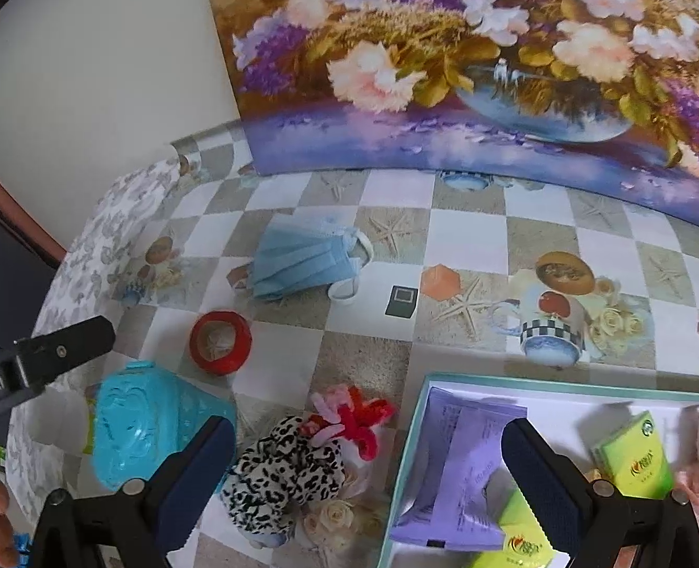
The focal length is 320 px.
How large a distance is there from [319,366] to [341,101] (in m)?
0.243

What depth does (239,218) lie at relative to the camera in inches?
13.17

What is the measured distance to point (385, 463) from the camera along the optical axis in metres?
0.180

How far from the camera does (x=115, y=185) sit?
542mm

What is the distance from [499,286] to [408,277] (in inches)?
2.76

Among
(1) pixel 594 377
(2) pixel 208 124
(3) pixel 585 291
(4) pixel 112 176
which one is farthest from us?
(4) pixel 112 176

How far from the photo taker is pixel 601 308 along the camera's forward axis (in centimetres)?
19.0

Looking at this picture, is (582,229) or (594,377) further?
(582,229)

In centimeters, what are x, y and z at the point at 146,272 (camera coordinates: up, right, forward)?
(2.2, -25.1, 34.0)

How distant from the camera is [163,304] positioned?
0.994 ft

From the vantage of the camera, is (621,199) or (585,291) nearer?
(585,291)

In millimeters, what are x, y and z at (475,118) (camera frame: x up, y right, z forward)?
(153, 110, 247)

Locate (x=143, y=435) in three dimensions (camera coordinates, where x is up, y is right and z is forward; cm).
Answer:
(-7.9, -11.6, 13.6)

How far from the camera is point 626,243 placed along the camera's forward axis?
0.683ft

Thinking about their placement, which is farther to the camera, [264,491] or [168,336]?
[168,336]

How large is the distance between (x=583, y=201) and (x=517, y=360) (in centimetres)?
18.1

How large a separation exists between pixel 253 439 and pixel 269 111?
31.2cm

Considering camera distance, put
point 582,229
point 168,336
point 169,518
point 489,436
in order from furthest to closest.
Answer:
point 168,336, point 582,229, point 489,436, point 169,518

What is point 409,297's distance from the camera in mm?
236

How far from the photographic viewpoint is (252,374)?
23.7 centimetres

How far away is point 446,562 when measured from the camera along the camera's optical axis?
133 millimetres

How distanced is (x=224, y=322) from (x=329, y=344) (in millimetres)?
94

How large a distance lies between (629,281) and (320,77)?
330mm
